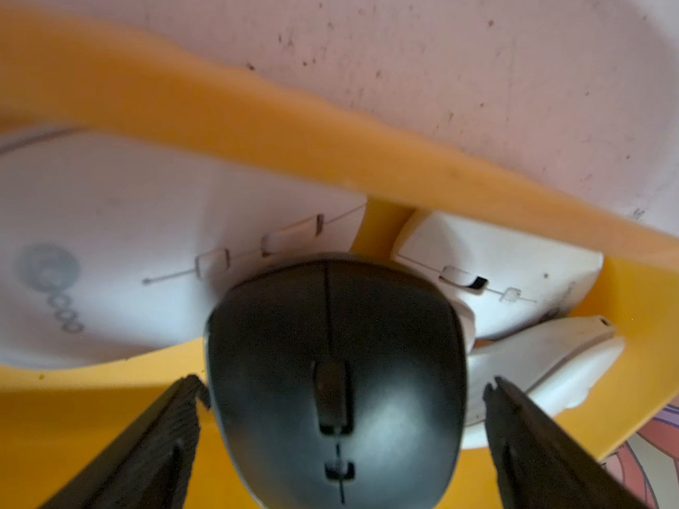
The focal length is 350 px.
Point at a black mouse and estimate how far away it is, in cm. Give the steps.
Position in the image: (372, 396)
Endpoints: (210, 388), (466, 388)
Span in pixels = 466 - 210 = 256 px
Real span ≈ 5.9 cm
Distance from the camera = focal length × real span / span in pixels = 350 × 5.9 / 256 = 8.1 cm
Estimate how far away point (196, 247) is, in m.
0.071
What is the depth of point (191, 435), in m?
0.092
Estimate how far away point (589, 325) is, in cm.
13.4
